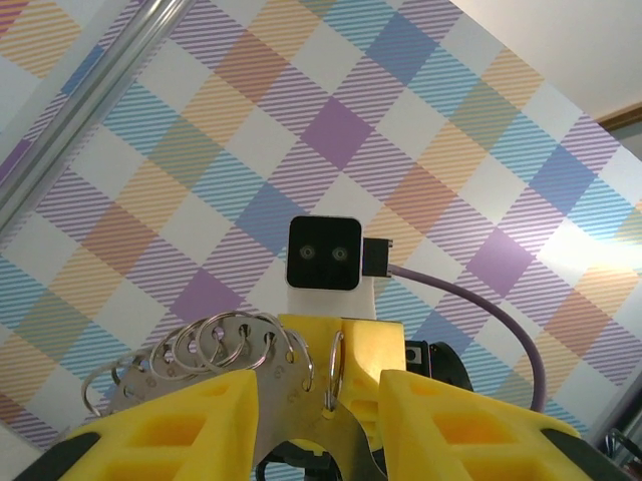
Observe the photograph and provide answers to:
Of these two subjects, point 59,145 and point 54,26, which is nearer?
point 54,26

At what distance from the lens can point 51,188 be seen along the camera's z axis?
2.048 feet

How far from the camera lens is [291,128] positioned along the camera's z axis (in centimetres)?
63.9

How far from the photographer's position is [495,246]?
0.661 m

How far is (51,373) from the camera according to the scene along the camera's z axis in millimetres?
630

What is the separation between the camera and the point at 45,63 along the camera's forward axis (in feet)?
1.679

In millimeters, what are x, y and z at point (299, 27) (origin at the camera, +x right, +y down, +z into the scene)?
(-26, -347, 633)

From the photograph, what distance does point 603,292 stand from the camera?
2.206ft

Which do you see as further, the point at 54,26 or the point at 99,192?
the point at 99,192

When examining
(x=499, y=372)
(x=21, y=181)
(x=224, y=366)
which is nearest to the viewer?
(x=224, y=366)

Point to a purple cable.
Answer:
(471, 298)

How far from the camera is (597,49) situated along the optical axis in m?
1.729

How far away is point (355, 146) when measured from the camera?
644 millimetres

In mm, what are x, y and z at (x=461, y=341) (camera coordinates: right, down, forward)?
(248, 168, 664)

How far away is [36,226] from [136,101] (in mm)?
257

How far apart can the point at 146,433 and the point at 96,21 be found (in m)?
0.640

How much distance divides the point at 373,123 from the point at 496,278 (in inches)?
13.01

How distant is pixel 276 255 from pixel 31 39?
1.389ft
